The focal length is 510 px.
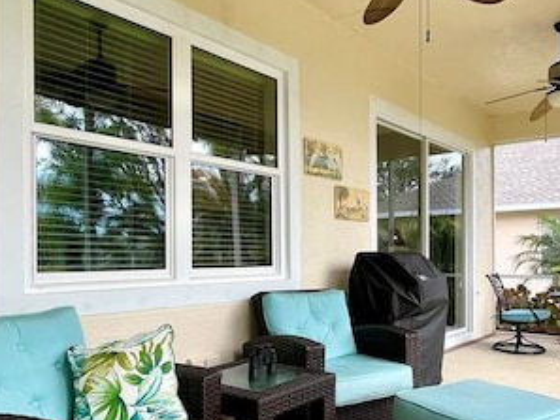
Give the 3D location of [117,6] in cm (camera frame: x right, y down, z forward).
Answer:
(-83, -104, 295)

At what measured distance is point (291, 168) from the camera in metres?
3.74

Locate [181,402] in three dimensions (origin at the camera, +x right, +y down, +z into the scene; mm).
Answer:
(-390, 782, 2025)

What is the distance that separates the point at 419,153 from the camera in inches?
217

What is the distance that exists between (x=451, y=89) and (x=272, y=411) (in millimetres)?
4712

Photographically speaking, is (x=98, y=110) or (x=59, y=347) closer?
(x=59, y=347)

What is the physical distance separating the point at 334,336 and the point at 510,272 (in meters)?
4.79

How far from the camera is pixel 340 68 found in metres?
4.34

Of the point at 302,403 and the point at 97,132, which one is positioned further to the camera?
the point at 97,132

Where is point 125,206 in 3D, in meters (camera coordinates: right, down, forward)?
(-0.82, 0.00, 2.89)

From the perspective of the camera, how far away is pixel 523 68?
17.2ft

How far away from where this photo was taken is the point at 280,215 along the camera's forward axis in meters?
3.69

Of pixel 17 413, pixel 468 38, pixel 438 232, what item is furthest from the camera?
pixel 438 232

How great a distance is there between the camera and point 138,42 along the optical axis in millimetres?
3060

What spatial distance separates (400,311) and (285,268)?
34.2 inches

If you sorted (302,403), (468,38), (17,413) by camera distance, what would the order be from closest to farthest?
(17,413) → (302,403) → (468,38)

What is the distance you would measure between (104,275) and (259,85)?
1.73m

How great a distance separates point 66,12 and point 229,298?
174cm

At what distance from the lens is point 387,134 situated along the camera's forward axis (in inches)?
200

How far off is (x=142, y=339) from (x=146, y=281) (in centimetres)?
88

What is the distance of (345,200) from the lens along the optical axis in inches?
167

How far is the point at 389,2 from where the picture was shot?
3.00 meters

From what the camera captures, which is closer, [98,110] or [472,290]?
[98,110]
